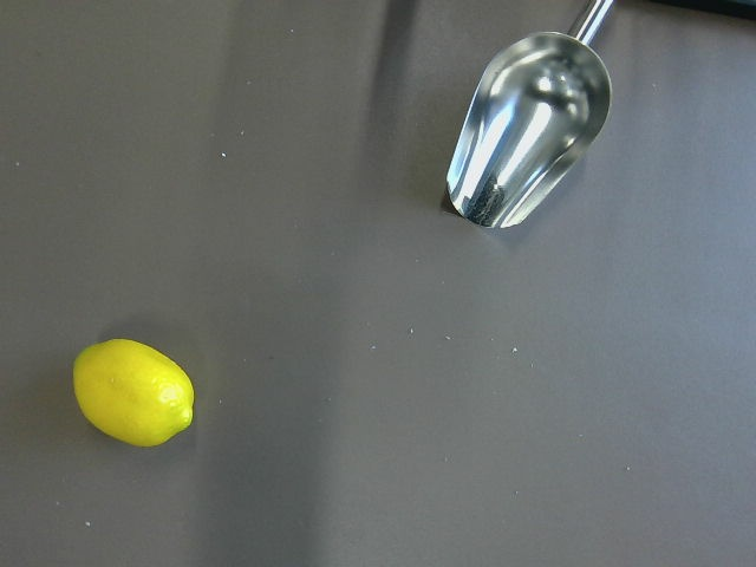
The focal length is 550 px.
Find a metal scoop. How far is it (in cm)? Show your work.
Location: (532, 124)
Opposite edges: (479, 80), (595, 137)
Span in pixels = sqrt((595 - 479)^2 + (137 - 80)^2) = 129 px
Actual span ≈ 9.4 cm
Distance = focal length * actual span / span in pixels = 550 * 9.4 / 129 = 40.1 cm
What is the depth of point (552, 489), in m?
0.40
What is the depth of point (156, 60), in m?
0.44
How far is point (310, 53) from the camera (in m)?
0.44
